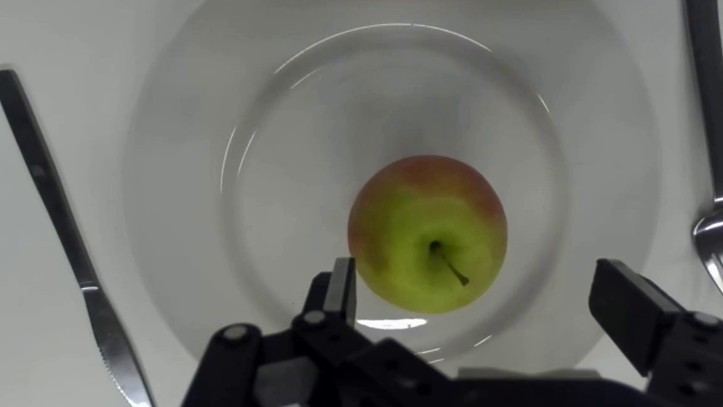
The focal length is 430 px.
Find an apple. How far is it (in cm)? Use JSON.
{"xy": [426, 226], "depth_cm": 16.0}
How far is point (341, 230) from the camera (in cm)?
22.8
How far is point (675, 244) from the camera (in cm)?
24.6
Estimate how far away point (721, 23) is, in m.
0.213
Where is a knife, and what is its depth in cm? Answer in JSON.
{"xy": [69, 239], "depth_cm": 22.9}
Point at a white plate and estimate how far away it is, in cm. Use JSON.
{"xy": [170, 183], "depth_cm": 20.4}
